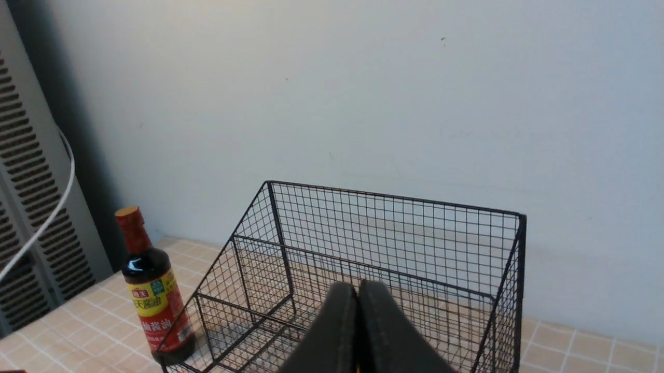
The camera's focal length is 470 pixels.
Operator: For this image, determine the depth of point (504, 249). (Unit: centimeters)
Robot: The z-distance from the camera to point (504, 249) is 67.5 cm.
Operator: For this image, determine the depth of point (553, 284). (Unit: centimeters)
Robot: The z-distance from the camera to point (553, 284) is 67.2 cm.
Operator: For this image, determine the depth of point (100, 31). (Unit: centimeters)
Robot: The z-distance from the camera to point (100, 31) is 96.4 cm.
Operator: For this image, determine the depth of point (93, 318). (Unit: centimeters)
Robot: The z-distance from the camera to point (93, 318) is 89.1 cm.
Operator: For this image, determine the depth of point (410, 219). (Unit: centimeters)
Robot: The z-distance from the camera to point (410, 219) is 74.4 cm.
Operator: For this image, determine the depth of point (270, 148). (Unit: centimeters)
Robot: The z-distance from the camera to point (270, 148) is 85.5 cm.
